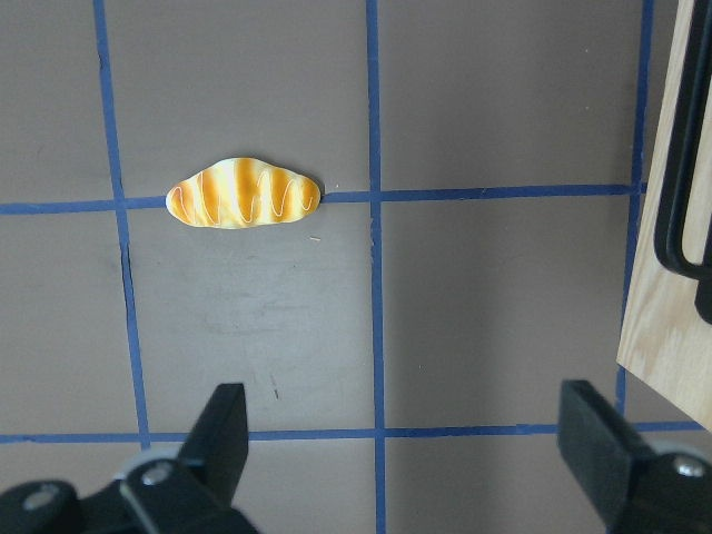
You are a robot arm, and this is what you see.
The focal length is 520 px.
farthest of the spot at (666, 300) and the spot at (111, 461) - the spot at (111, 461)
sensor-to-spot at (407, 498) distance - 543 mm
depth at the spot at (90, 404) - 528 mm
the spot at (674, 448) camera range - 528 mm
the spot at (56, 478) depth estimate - 544 mm
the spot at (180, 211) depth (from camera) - 464 mm
